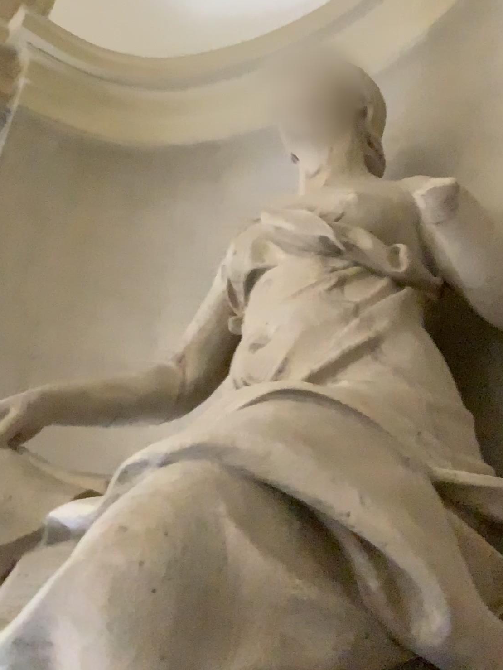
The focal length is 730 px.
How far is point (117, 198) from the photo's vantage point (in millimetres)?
3677

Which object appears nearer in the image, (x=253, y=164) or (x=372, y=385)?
(x=372, y=385)

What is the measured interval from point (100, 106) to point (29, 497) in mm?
2780

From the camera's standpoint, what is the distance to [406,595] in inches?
41.5

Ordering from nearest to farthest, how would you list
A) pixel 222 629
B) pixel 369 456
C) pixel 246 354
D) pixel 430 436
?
pixel 222 629 < pixel 369 456 < pixel 430 436 < pixel 246 354

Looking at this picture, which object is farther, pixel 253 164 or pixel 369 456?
pixel 253 164

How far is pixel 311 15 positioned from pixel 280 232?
7.51 feet

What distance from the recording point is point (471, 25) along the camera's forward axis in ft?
9.58

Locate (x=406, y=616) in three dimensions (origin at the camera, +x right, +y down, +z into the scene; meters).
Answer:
(0.22, 0.40, 1.05)

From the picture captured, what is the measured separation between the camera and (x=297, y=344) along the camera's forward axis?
69.1 inches

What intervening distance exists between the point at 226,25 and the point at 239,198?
1.35m

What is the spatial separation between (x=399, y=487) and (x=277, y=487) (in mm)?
234

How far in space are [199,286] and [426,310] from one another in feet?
4.11

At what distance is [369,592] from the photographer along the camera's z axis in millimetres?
1065

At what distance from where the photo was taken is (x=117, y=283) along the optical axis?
3404 millimetres

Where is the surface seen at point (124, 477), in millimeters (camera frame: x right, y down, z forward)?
(-200, 224, 1171)

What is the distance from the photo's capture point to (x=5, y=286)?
10.6 feet

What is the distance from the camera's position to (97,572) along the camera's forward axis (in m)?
0.96

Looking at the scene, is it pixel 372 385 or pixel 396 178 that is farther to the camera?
pixel 396 178

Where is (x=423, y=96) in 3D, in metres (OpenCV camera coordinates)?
(0.73, -1.02, 3.05)

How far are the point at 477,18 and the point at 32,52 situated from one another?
2.31 meters

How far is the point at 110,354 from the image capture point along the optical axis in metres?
3.21

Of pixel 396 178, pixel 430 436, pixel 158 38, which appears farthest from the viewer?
pixel 158 38
